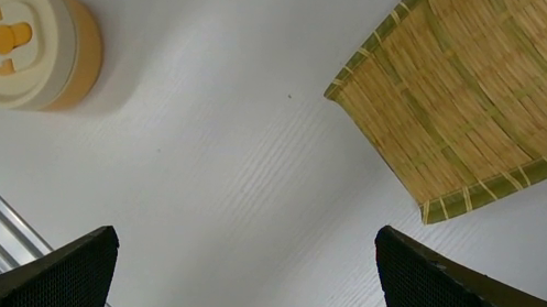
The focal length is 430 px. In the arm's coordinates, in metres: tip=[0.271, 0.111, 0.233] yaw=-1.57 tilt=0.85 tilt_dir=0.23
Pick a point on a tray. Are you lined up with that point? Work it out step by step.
Tray: pixel (496, 73)
Where the gripper would land if lowered straight down: (313, 188)
Offset right in the image ≈ 0.135 m
Offset up in the image ≈ 0.090 m
Image right, in the arm's axes = (cos(yaw), sin(yaw)) = (cos(-1.57), sin(-1.57)) = (0.001, -1.000)
Image up, in the arm's axes = (-sin(yaw), cos(yaw)) = (1.000, 0.001)
Move = offset right × image right + offset up × image up = 0.135 × (0.001, -1.000) + 0.090 × (1.000, 0.001) = (0.090, -0.135) m
New position = tip + move = (0.271, 0.111) + (0.090, -0.135) = (0.361, -0.024) m
Distance to move = √(0.090² + (-0.135)²) = 0.162 m
Lined up (within 0.02 m)? 0.162 ≥ 0.02, so no
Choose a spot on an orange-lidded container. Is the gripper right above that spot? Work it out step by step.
Orange-lidded container: pixel (18, 39)
Where the gripper would land if lowered straight down: (313, 188)
Offset right in the image ≈ -0.240 m
Offset up in the image ≈ 0.123 m
Image right, in the arm's axes = (cos(yaw), sin(yaw)) = (cos(-1.57), sin(-1.57)) = (0.001, -1.000)
Image up, in the arm's axes = (-sin(yaw), cos(yaw)) = (1.000, 0.001)
Move = offset right × image right + offset up × image up = -0.240 × (0.001, -1.000) + 0.123 × (1.000, 0.001) = (0.123, 0.240) m
New position = tip + move = (0.271, 0.111) + (0.123, 0.240) = (0.394, 0.351) m
Distance to move = √(0.123² + 0.240²) = 0.270 m
Lined up (within 0.02 m)? 0.270 ≥ 0.02, so no
